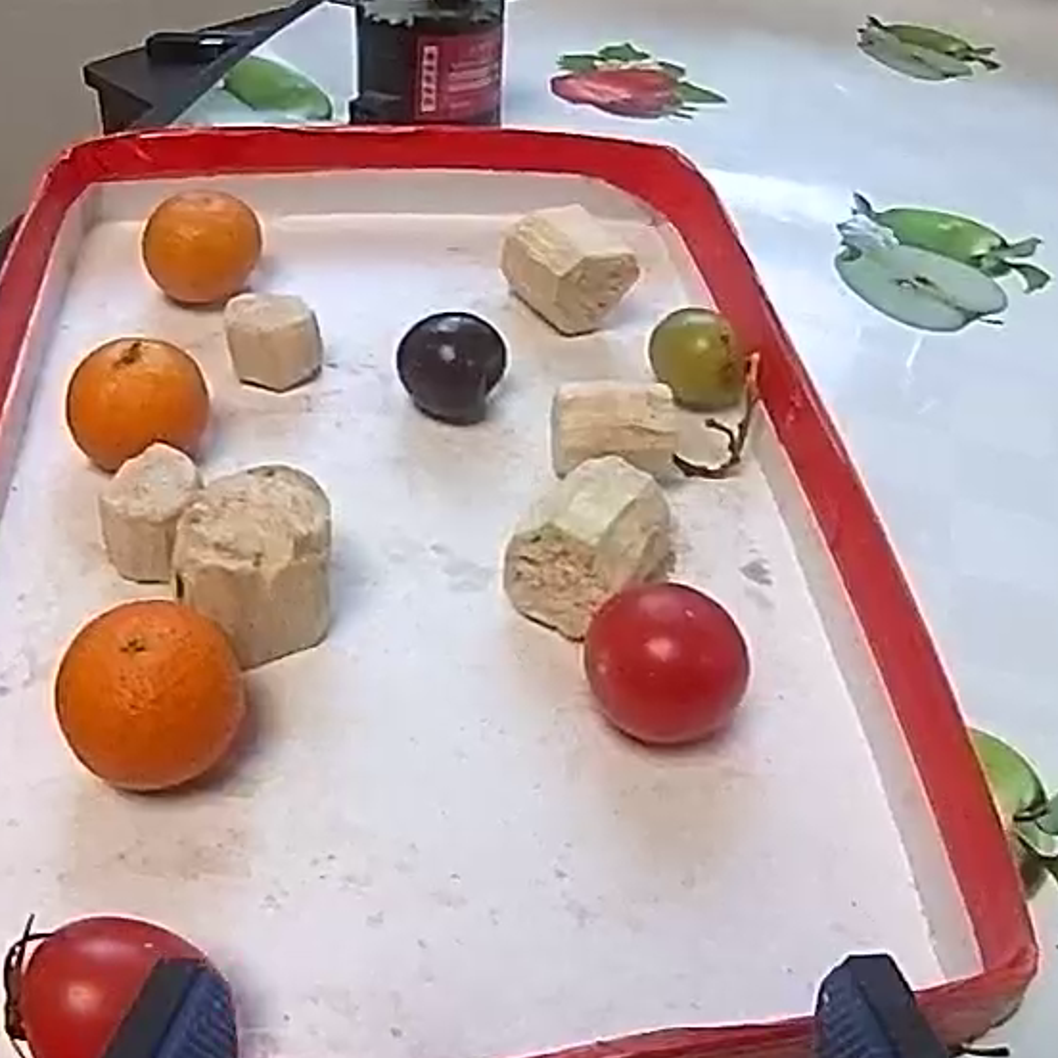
Q: Does the tomato located at [660, 650] measure less than 7 cm from side to side? Reply YES or NO.
A: YES
Q: How far does the camera sit from the green grape located at [692, 347] in cm? A rough figure will do.
A: 30 cm
